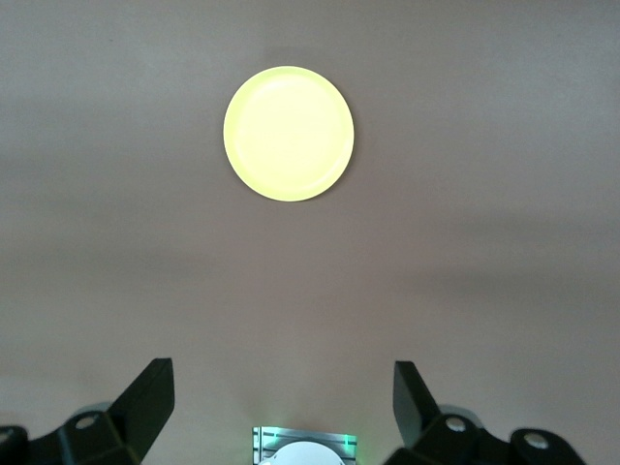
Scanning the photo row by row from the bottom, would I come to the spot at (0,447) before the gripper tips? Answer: yes
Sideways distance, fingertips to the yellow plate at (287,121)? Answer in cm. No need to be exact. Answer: 2 centimeters to the left
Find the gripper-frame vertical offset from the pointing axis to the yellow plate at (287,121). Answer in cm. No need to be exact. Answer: 18 centimeters up
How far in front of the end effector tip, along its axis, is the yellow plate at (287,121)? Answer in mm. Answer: 396 millimeters
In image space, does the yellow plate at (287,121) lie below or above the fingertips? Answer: above
